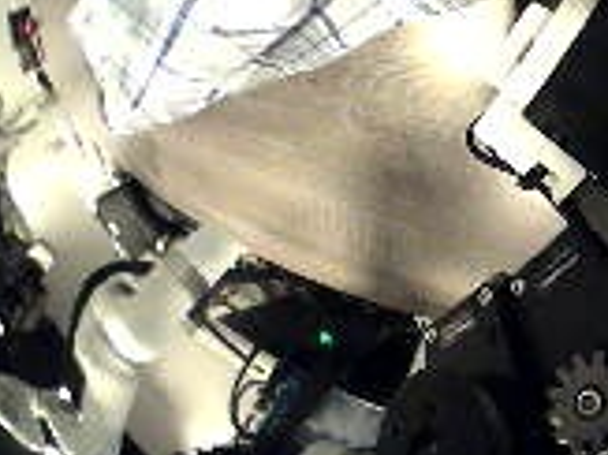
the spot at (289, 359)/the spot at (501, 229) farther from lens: spot at (289, 359)
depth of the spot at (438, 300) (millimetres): 241
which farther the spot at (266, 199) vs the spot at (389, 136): spot at (266, 199)
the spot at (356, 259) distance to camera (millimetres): 262
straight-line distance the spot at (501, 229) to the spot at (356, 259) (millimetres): 137
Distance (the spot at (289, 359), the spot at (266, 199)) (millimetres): 346
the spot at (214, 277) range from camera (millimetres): 551
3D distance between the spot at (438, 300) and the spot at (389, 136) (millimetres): 168
